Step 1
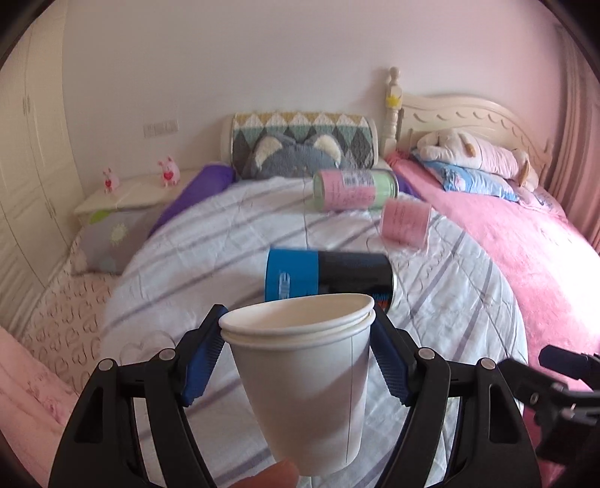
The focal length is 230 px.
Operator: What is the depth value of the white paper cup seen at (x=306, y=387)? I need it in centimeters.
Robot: It's roughly 7.5 cm from the lens.
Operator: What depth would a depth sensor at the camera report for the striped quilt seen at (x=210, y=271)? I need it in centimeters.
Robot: Close to 26.0 cm.
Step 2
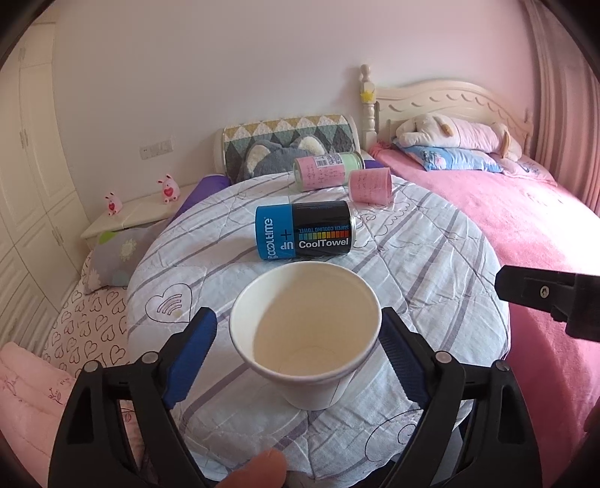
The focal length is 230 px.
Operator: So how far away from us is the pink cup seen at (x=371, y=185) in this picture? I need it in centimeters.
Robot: 35.1 cm from the camera.
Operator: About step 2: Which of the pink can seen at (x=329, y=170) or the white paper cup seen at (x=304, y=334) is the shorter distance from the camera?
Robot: The white paper cup is nearer the lens.
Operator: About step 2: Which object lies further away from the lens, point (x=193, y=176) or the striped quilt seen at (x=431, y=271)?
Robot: My answer is point (x=193, y=176).
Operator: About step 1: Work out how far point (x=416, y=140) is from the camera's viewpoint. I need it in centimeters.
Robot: 108.2 cm or so.
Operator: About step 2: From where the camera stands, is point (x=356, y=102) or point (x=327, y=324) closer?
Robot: It looks like point (x=327, y=324) is nearer.
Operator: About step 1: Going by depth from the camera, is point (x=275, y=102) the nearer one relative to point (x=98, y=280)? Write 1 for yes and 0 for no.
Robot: 0
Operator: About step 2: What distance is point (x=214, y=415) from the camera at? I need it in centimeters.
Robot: Close to 13.9 cm.
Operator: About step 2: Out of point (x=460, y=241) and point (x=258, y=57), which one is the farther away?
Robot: It's point (x=258, y=57).
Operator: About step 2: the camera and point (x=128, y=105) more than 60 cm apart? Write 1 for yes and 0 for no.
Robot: 1
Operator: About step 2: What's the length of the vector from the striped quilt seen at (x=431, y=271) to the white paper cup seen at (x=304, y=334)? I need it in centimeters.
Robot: About 17.0 cm apart.
